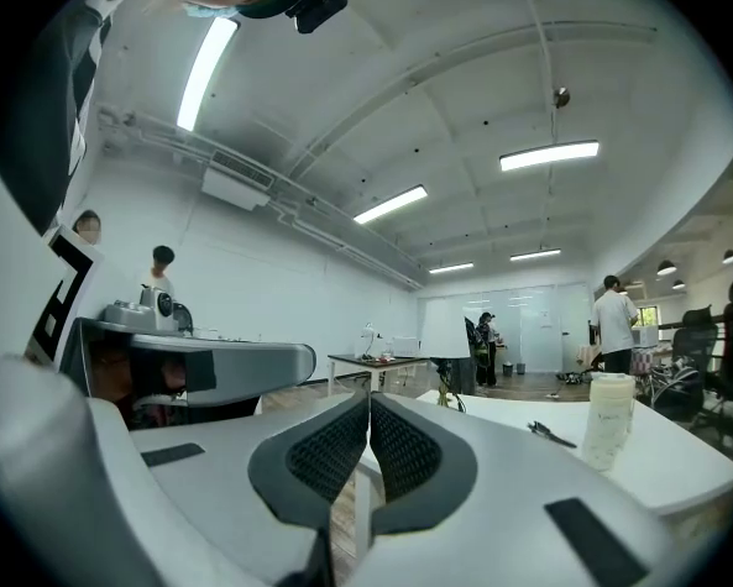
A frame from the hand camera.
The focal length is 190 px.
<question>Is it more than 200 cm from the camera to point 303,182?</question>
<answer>yes</answer>
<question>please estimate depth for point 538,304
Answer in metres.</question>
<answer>3.790 m</answer>
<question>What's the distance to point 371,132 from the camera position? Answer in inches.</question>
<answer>78.1 in</answer>
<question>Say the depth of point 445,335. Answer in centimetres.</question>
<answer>47.5 cm</answer>
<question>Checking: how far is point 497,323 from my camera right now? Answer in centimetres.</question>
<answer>443.2 cm</answer>
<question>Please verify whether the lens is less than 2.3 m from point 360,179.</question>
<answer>no</answer>
